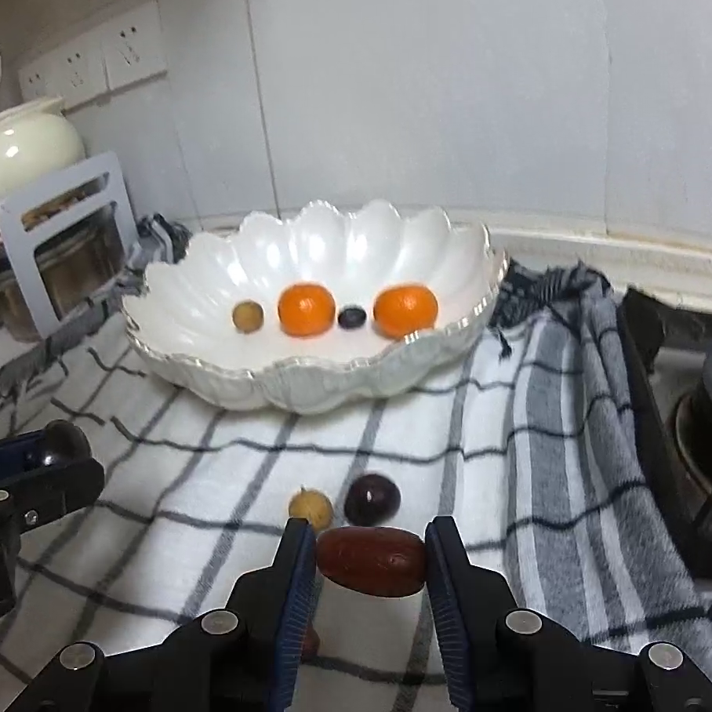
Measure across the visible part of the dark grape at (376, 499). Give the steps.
Real size ≈ 2.7 cm
Edges: (344, 499), (401, 499)
Size in the image = 401 − 344 = 57 px
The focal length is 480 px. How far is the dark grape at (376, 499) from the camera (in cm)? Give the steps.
Distance from the camera = focal length × real size ÷ size in the image = 480 × 2.7 ÷ 57 = 22.7 cm
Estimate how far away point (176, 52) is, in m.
0.39
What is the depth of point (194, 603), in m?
0.21
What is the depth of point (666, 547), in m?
0.16
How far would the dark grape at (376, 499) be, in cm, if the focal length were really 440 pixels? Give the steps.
Distance from the camera = focal length × real size ÷ size in the image = 440 × 2.7 ÷ 57 = 20.8 cm
